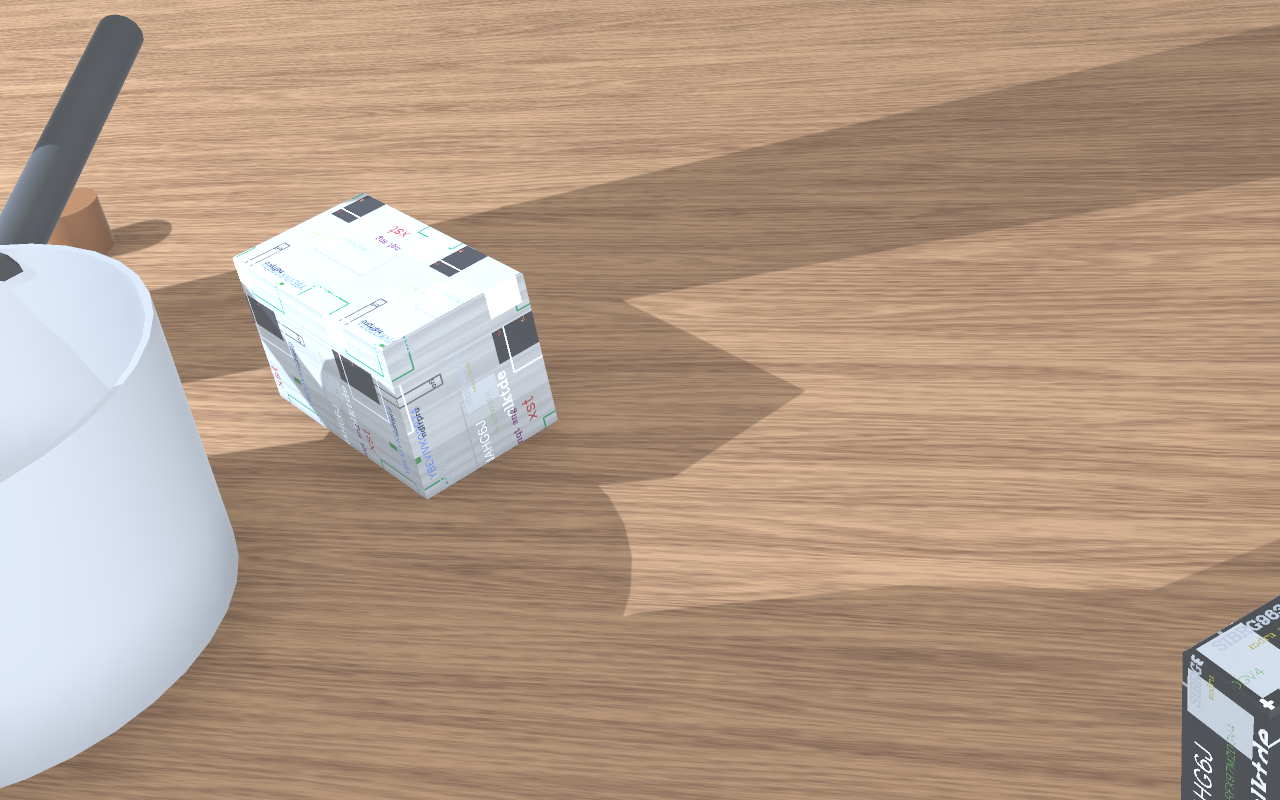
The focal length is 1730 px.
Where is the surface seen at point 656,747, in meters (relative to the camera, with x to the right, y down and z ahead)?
(0.005, 0.115, 0.572)

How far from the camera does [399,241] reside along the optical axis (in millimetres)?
735

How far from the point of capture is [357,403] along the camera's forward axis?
0.716m

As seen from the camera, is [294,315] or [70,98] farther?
[70,98]

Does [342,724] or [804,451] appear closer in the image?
[342,724]

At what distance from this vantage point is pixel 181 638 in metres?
0.640

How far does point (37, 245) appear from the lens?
698 millimetres

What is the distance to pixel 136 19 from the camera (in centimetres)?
124.6

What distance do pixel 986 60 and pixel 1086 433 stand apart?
34.9cm

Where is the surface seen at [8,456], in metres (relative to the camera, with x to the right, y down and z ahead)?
(-0.275, 0.025, 0.756)

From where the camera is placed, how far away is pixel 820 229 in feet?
2.736

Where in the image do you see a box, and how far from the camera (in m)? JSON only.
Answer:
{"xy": [399, 340], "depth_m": 0.669}

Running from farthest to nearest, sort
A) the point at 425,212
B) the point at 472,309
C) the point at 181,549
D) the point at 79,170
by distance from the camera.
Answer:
the point at 425,212 → the point at 79,170 → the point at 472,309 → the point at 181,549

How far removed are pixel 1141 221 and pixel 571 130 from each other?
33.0 centimetres

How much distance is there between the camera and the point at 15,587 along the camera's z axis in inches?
22.66

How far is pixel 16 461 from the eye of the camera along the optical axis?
2.487 ft

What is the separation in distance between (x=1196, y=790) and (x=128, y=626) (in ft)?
1.193

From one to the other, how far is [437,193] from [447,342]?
0.268 m
